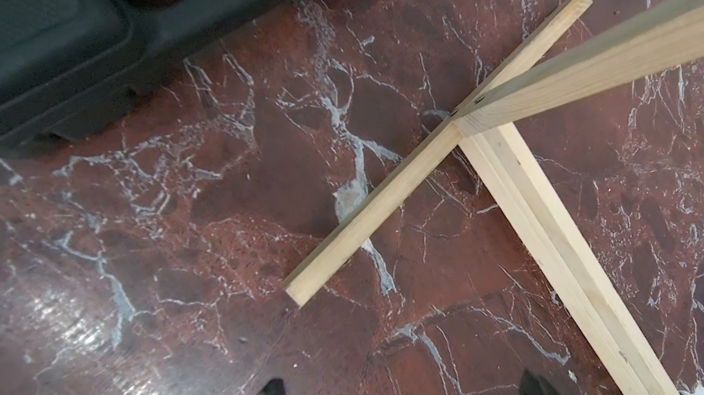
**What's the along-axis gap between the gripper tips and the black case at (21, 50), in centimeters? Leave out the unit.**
5.8

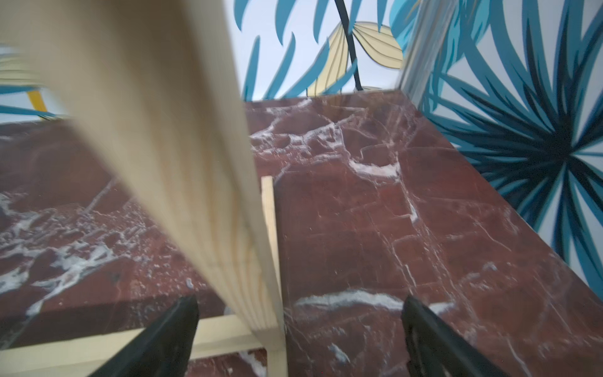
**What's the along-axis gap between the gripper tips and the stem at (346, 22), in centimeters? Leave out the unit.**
37.8

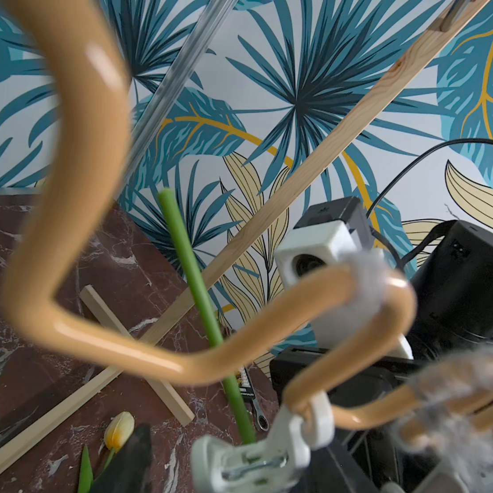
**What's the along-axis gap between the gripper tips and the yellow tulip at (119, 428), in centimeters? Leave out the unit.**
19.1

